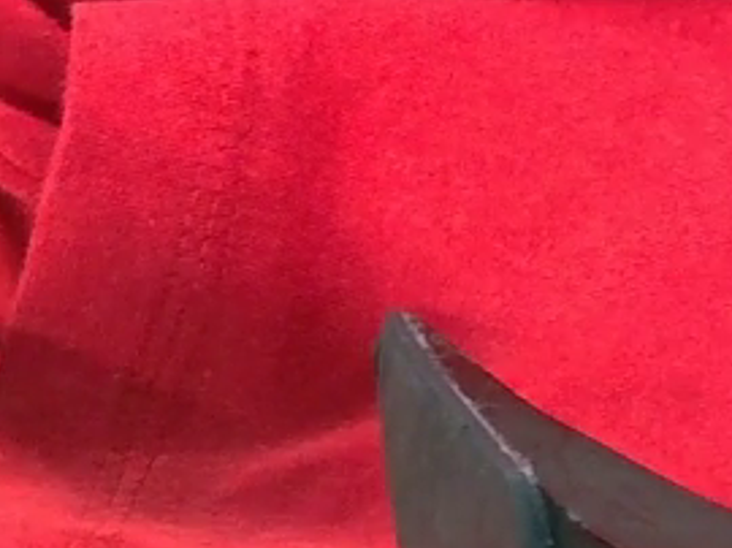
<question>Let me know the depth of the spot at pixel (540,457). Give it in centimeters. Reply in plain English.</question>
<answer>From the lens, the spot at pixel (540,457) is about 9.7 centimetres away.</answer>
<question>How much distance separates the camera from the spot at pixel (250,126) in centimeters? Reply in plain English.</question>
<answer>From where the picture was taken, the spot at pixel (250,126) is about 13.6 centimetres away.</answer>
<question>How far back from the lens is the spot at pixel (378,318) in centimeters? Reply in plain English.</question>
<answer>The camera sees the spot at pixel (378,318) at a depth of 14.9 centimetres.</answer>
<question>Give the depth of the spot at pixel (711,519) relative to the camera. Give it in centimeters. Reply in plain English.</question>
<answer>The spot at pixel (711,519) has a depth from the camera of 8.5 centimetres.</answer>
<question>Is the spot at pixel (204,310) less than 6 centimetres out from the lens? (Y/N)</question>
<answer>N.</answer>
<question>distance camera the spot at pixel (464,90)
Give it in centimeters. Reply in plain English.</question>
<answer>Judging by eye, the spot at pixel (464,90) is 14.9 centimetres from the camera.</answer>
